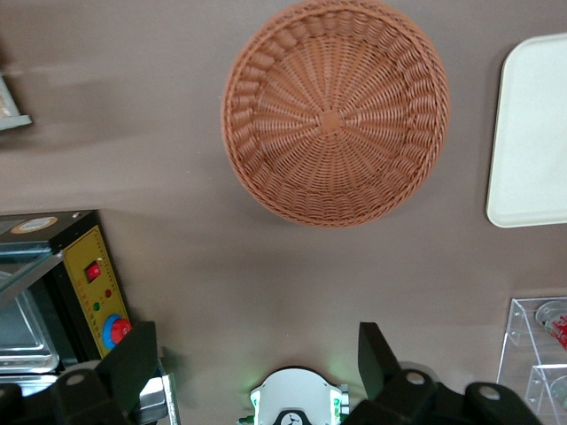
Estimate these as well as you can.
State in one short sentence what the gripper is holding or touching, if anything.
The gripper doesn't appear to be holding anything.
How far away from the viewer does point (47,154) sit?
0.544 metres
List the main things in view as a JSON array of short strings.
["round woven wicker basket", "white rectangular tray", "black and yellow machine with a red knob", "clear plastic container with cans", "white device with green lights", "black gripper fingers", "grey surface"]
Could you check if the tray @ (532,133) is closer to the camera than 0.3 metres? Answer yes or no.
No
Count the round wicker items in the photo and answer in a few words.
One wicker item
